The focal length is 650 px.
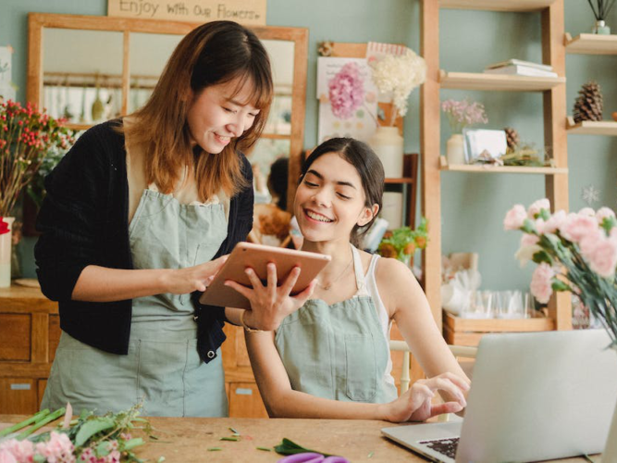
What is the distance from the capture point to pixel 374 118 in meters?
3.27

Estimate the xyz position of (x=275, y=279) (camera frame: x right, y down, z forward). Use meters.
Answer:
(-0.07, 0.09, 1.28)

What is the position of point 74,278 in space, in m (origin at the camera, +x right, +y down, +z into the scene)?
(-0.51, 0.10, 1.42)

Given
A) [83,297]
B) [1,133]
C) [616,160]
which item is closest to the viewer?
[83,297]

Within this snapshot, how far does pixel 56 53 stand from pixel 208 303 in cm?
227

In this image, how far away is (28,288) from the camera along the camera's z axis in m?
2.92

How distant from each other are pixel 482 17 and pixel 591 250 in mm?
2837

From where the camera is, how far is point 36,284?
2.91 meters

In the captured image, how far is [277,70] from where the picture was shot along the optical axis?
3269 mm

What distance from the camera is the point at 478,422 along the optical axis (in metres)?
1.01

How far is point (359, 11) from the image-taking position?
330cm

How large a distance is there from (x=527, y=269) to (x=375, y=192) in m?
1.89

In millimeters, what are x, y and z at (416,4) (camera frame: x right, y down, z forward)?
(555, -1164, 3303)

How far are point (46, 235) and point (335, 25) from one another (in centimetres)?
224

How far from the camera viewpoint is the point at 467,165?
2.96 m

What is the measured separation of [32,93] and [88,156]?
1.96 m

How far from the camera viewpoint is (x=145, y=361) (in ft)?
5.04

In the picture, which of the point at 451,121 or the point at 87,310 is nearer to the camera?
the point at 87,310

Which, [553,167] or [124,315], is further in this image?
[553,167]

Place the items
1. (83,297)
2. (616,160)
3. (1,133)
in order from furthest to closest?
(616,160), (1,133), (83,297)

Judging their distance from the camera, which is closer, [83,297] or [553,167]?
[83,297]

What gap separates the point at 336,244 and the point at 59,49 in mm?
2134

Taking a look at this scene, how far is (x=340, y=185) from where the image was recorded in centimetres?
168
